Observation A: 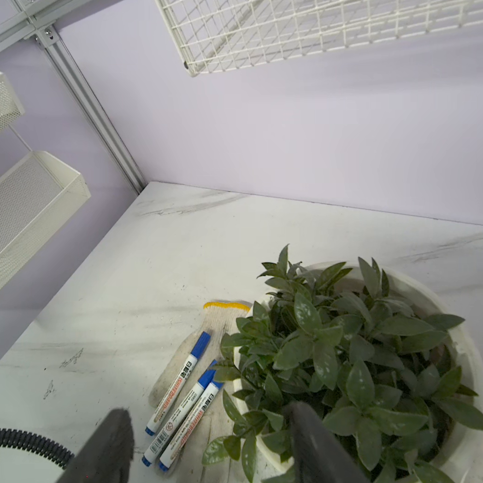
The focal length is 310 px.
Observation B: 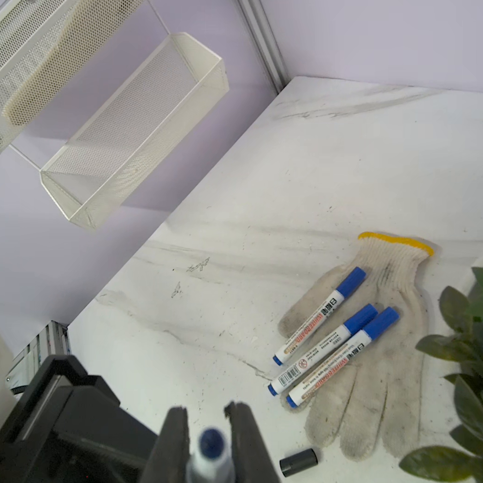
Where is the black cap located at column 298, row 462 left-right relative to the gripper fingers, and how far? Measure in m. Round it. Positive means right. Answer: 0.09
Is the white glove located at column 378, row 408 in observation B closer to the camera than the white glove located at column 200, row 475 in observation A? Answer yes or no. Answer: yes
